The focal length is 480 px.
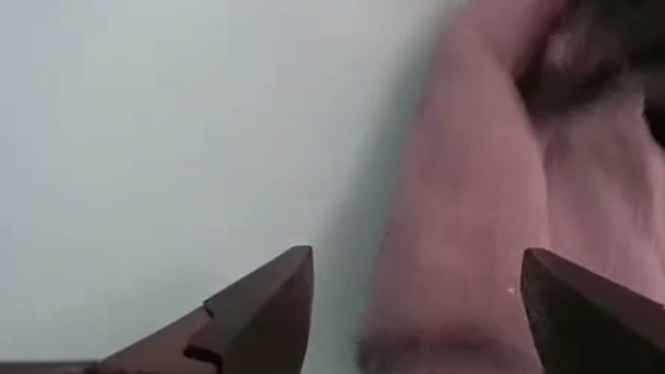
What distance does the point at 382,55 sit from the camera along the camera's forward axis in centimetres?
27.0

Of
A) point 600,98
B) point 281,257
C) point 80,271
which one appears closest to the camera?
point 281,257

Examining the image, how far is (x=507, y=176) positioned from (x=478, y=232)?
0.090 feet

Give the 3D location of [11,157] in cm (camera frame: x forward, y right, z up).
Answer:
(15.9, -10.2, 1.0)

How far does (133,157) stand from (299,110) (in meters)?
0.078

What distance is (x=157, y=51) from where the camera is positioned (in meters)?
0.203

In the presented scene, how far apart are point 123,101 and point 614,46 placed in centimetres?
21.2

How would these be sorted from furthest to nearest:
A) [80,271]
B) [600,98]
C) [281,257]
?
[600,98] → [80,271] → [281,257]

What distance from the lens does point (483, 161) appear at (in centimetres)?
17.1

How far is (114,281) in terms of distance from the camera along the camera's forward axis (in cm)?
15.7

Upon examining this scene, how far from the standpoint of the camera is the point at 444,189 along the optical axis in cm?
16.7

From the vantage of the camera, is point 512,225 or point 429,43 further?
point 429,43

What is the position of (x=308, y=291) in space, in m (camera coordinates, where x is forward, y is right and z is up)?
(0.098, -0.005, -0.021)

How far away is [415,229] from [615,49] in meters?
0.136

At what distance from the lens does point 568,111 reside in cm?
22.8

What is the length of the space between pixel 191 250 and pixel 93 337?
4.0cm

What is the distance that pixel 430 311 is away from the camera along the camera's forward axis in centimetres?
14.2

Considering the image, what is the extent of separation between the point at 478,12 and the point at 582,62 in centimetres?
5.6

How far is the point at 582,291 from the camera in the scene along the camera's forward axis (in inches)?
3.00

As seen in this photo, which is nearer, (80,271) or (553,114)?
(80,271)

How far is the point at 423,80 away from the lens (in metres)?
0.277

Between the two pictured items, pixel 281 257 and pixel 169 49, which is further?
pixel 169 49

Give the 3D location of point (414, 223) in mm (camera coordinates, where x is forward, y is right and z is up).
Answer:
(163, 29, -13)
